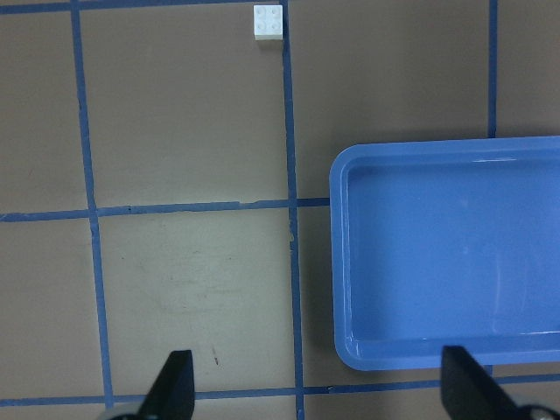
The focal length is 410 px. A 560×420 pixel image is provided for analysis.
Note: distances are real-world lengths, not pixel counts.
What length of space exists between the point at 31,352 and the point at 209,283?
0.796 feet

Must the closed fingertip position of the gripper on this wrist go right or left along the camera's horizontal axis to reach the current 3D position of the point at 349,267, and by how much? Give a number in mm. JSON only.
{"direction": "right", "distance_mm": 70}

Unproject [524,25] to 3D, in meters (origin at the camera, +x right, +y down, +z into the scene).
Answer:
(0.285, -0.219, 0.475)

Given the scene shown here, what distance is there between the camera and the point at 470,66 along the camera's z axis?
47.9cm

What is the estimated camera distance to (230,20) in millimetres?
474

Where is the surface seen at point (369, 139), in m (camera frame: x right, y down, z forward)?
(0.105, -0.086, 0.486)

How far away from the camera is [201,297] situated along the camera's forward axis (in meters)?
0.503

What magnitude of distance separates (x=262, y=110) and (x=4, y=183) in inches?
12.71

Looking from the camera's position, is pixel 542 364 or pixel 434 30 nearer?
pixel 434 30

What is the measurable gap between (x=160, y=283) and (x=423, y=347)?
33.3 cm

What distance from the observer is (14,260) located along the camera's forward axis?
497mm

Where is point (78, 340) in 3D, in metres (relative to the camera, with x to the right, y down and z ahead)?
(-0.255, 0.162, 0.507)

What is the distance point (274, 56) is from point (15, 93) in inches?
12.22

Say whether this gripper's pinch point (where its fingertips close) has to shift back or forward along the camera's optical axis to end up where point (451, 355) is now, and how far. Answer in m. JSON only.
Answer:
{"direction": "back", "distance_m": 0.023}

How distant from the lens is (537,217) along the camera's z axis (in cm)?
49.3

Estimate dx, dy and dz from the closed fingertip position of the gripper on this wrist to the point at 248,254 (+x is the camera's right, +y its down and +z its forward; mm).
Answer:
(-53, -5, 338)

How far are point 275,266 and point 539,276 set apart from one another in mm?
326

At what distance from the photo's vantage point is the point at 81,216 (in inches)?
19.41

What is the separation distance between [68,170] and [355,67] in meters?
0.364

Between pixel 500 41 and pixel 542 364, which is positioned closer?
pixel 500 41

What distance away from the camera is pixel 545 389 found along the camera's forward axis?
514mm

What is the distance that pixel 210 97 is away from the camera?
0.481m

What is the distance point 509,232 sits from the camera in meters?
0.494

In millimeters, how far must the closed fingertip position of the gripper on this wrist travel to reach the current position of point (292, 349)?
367
